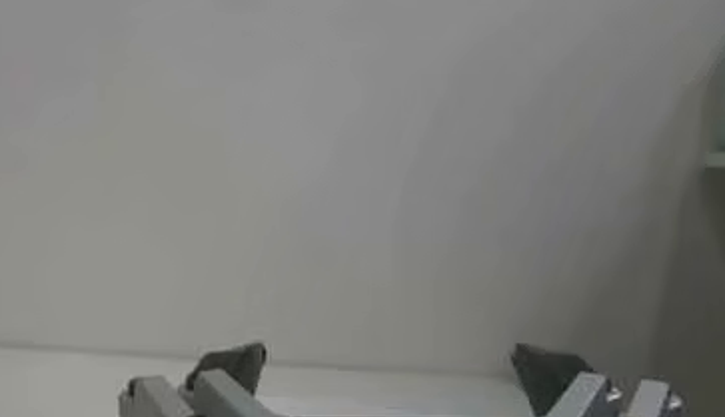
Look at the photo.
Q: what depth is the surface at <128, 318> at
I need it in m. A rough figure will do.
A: 0.66 metres
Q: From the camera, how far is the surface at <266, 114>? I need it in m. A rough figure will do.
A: 0.66 metres
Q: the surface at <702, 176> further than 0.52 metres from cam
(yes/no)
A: Yes
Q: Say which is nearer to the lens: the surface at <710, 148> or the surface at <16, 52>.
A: The surface at <16, 52>
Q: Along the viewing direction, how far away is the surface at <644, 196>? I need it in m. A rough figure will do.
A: 0.75 metres
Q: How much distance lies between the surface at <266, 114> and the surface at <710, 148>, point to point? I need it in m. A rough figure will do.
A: 0.52 metres
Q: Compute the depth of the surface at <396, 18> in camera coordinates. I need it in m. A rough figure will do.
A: 0.67 metres
